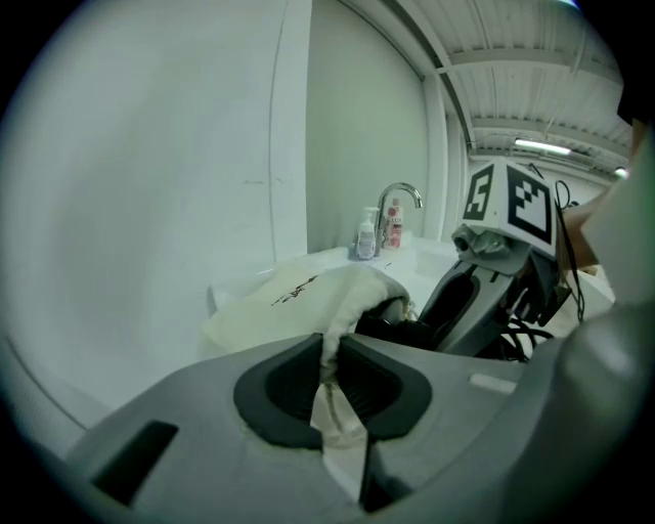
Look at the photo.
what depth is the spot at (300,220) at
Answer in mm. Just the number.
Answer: 387
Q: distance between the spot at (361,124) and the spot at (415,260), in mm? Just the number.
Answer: 717
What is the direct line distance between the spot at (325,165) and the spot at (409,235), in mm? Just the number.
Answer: 628
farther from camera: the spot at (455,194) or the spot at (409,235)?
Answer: spot at (455,194)
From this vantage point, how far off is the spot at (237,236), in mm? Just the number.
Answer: 302
